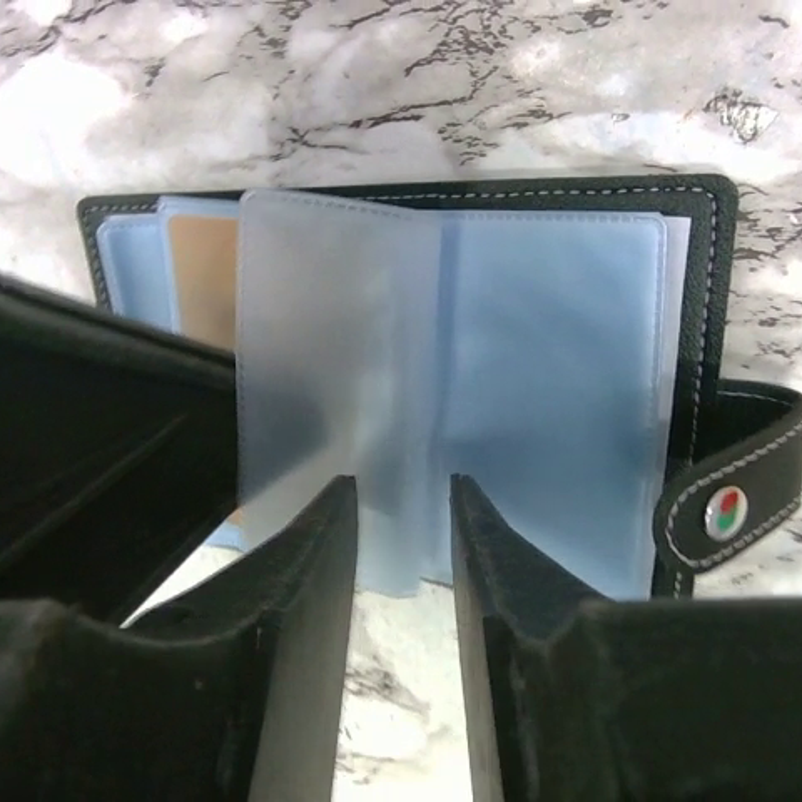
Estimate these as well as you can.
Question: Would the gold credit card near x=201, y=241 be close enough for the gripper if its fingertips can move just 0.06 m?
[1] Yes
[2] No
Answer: 2

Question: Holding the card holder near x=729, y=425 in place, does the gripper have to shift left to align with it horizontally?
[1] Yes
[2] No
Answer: 2

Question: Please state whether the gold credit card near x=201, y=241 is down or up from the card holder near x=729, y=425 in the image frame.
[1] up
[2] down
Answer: 1

